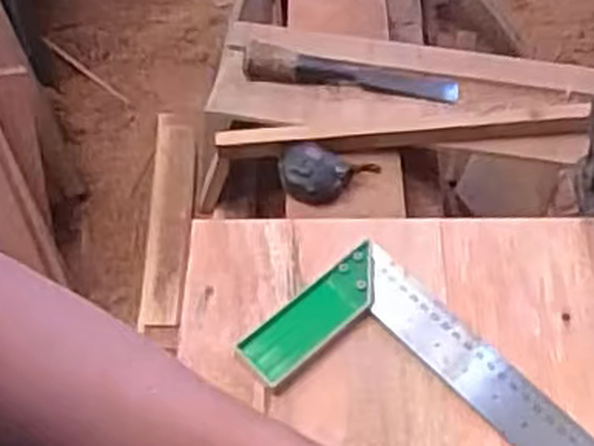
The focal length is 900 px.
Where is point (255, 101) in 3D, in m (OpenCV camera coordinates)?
(-0.046, -0.144, 1.059)

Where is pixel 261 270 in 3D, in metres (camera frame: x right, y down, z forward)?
(-0.023, 0.033, 0.642)

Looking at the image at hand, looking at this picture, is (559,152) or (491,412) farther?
(559,152)

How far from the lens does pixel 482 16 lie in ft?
5.864

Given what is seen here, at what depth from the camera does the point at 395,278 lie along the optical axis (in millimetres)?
633

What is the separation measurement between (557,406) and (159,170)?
1.522 metres

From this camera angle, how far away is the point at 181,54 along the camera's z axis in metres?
2.080

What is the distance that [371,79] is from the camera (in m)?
1.078

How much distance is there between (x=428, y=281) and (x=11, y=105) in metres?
1.122

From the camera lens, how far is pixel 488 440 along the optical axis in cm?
57.3

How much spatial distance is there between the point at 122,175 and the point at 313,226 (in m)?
1.348

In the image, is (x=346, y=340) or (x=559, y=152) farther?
(x=559, y=152)

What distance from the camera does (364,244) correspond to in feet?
2.109

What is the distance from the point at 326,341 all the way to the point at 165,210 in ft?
4.134

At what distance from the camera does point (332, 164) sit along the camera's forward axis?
3.235 ft

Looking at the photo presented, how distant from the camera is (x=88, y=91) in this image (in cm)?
204.4

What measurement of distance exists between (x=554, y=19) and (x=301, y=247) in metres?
1.377

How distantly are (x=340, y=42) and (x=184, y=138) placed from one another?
2.977 feet

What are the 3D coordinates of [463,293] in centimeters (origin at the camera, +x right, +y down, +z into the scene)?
(11.9, 5.0, 63.2)

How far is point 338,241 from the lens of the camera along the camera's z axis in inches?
25.98
